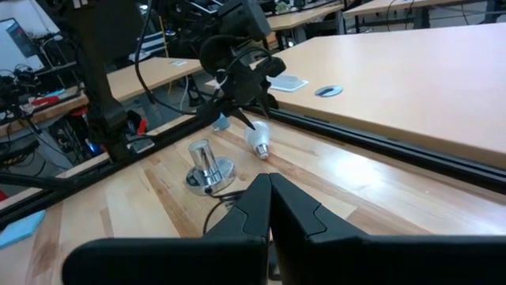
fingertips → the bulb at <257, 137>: 42.2 centimeters
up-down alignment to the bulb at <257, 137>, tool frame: 12.5 centimeters down
